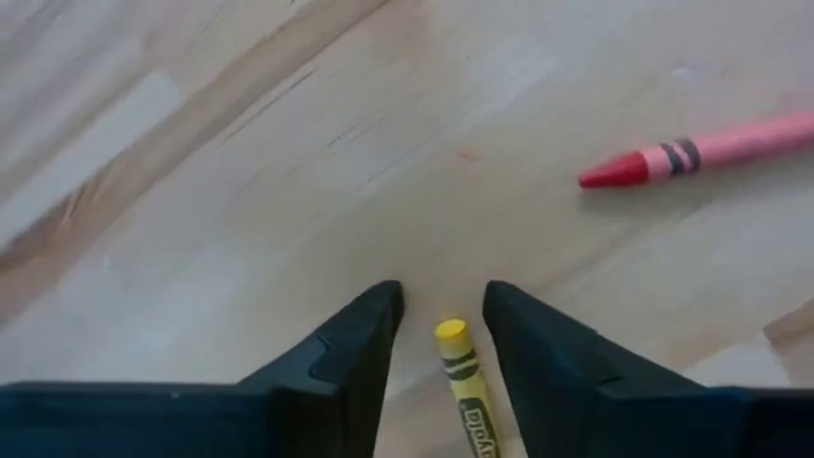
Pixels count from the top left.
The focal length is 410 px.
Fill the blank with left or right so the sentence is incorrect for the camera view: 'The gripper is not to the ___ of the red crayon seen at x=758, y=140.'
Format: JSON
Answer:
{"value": "left"}
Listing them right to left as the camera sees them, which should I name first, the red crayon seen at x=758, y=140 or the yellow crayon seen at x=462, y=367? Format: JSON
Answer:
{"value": "the red crayon"}
